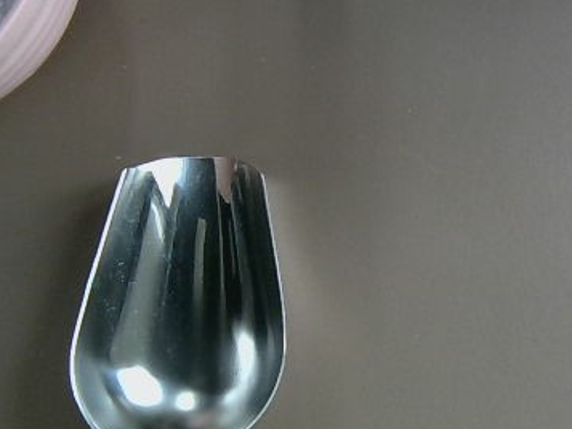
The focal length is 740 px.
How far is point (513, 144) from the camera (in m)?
0.372
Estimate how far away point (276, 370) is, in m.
0.339
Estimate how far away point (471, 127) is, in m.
0.373
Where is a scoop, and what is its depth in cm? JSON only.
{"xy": [180, 328], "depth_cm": 35.1}
